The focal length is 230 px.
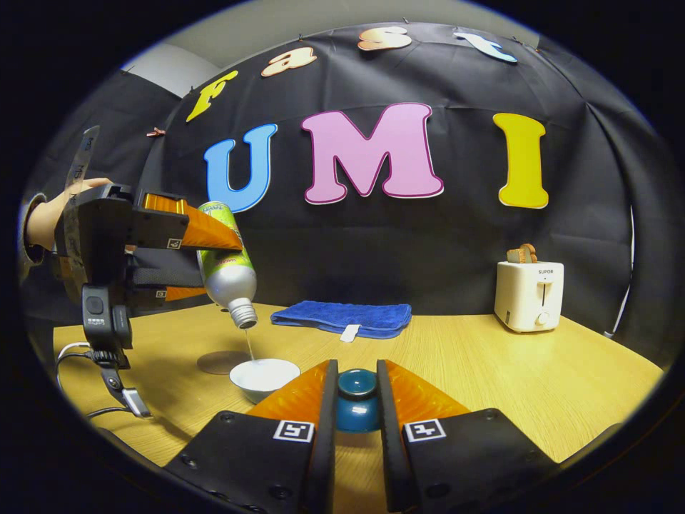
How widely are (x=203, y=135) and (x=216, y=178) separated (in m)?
0.368

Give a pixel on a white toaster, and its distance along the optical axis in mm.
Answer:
(528, 295), 319 mm

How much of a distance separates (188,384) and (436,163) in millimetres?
713

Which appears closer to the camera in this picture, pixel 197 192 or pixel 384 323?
pixel 384 323

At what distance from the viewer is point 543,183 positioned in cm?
36.5

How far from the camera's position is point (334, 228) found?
0.654 metres

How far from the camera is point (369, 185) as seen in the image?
58.3 cm

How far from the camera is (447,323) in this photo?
0.510 metres

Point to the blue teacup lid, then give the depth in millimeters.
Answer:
[356, 407], 96 millimeters

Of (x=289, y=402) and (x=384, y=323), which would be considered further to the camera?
(x=384, y=323)

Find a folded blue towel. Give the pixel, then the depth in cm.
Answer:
(344, 315), 57.8 cm

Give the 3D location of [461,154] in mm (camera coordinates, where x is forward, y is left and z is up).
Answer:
(461, -290, 293)

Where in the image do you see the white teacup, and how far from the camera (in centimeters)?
(263, 375), 21.2 centimeters

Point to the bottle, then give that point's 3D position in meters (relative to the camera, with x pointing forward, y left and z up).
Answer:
(227, 268), at (0.225, 0.124, -0.013)

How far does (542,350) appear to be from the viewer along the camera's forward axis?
245 mm

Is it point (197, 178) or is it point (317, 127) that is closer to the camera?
point (317, 127)

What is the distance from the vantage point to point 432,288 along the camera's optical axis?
58.1 centimetres

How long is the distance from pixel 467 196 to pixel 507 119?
0.936 ft

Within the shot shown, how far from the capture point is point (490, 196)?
45.6cm

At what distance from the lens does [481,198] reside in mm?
468

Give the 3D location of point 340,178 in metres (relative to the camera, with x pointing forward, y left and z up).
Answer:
(0.618, 0.009, 0.252)

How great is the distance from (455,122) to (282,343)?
28.97 inches
